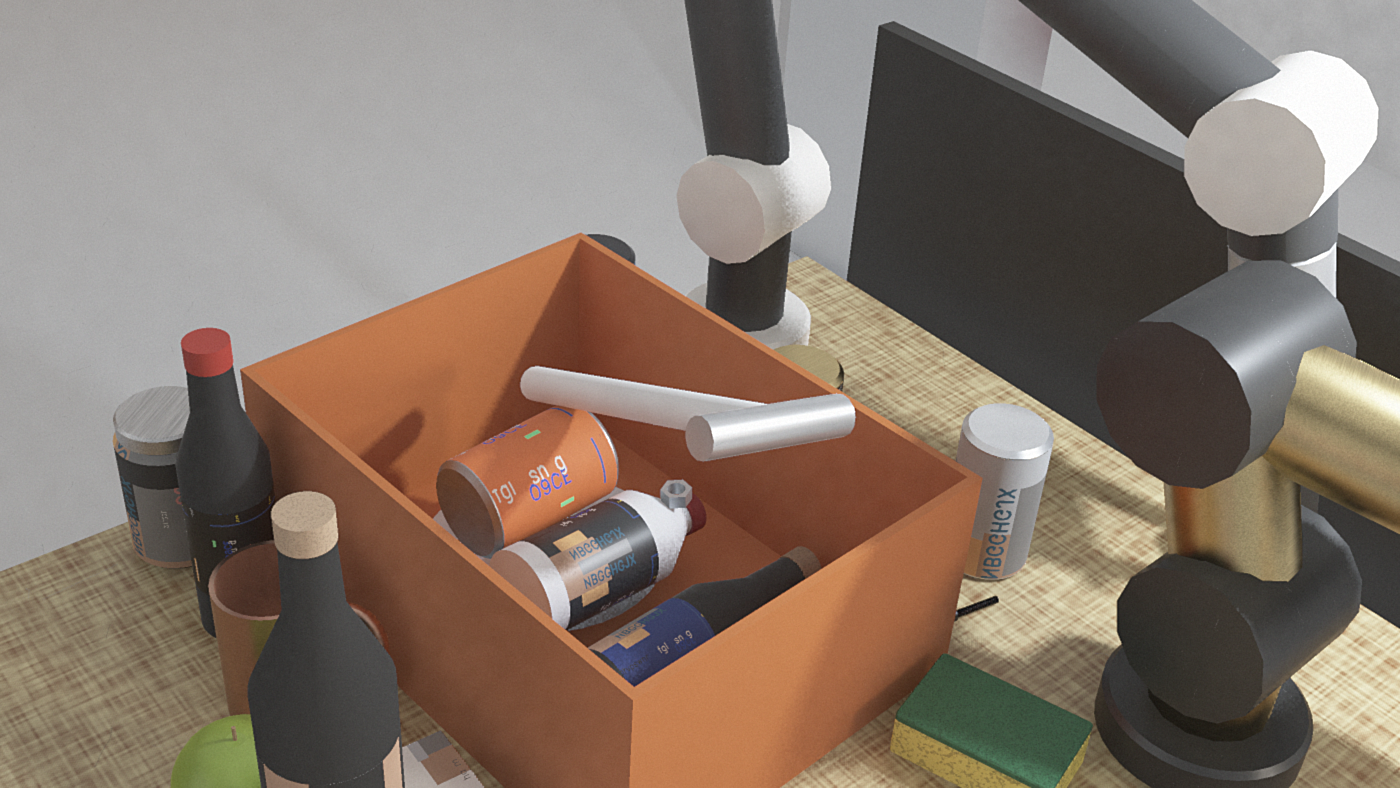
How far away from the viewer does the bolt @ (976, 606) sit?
About 118.5 centimetres
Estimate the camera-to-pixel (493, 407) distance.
About 128.3 centimetres
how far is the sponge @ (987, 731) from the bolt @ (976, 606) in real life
About 15.5 centimetres
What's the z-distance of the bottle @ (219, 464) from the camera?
About 103.9 centimetres
